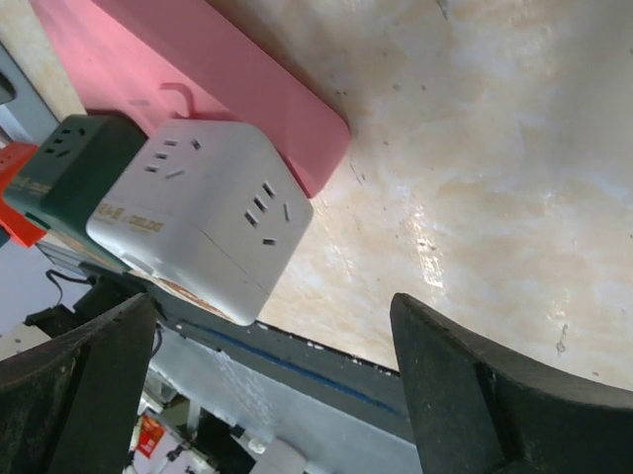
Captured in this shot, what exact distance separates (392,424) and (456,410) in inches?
12.78

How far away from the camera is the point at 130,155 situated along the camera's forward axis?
0.193 metres

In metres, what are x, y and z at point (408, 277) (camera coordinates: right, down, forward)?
(0.049, 0.022, 0.234)

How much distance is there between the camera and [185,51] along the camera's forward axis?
0.146 m

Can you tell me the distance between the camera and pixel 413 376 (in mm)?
125

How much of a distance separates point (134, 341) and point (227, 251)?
0.138ft

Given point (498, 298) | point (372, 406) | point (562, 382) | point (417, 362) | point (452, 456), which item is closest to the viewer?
point (562, 382)

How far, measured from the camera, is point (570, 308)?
7.39 inches

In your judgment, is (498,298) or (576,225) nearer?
(576,225)

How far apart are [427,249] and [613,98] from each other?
0.100 meters

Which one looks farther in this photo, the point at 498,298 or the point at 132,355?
the point at 498,298

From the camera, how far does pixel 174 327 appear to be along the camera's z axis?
1.989ft

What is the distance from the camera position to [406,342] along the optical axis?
133 mm

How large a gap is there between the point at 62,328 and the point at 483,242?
0.549 m

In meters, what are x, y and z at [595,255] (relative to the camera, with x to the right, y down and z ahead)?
(0.102, 0.007, 0.163)

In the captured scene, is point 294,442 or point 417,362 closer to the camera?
point 417,362

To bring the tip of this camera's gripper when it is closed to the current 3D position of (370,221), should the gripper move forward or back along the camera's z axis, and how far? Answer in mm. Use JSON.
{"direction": "forward", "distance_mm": 68}

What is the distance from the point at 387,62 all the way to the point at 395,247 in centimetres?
9.7

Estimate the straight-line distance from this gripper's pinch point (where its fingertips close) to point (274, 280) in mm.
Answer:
16

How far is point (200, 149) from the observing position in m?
0.147

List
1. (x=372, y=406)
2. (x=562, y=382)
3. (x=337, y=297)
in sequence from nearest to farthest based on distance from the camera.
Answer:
1. (x=562, y=382)
2. (x=337, y=297)
3. (x=372, y=406)

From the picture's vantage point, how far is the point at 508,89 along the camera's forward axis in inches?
5.38

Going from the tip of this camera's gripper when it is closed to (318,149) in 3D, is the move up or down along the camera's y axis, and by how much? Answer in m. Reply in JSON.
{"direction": "up", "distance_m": 0.055}

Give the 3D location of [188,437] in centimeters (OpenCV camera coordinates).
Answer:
(-92.9, 145.6, 300.6)

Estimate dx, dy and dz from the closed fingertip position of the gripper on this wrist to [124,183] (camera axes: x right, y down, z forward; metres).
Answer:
(-0.056, -0.041, 0.004)

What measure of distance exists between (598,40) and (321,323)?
0.843 ft

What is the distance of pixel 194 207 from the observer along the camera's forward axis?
0.137 m
